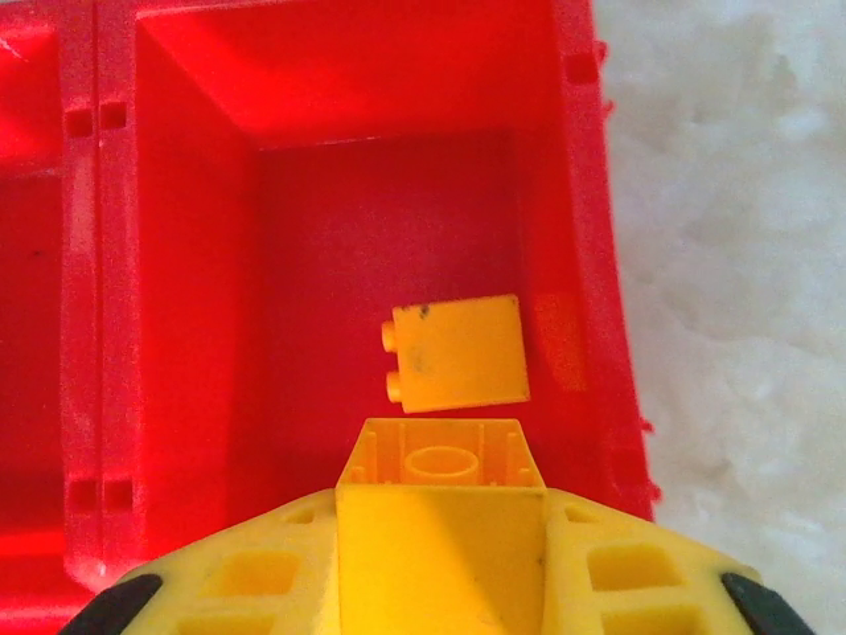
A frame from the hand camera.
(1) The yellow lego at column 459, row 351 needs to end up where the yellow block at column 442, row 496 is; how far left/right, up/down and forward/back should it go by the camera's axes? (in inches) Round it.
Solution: left 0 / down 1 / back 3
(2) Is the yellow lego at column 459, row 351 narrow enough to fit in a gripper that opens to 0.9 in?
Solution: No.
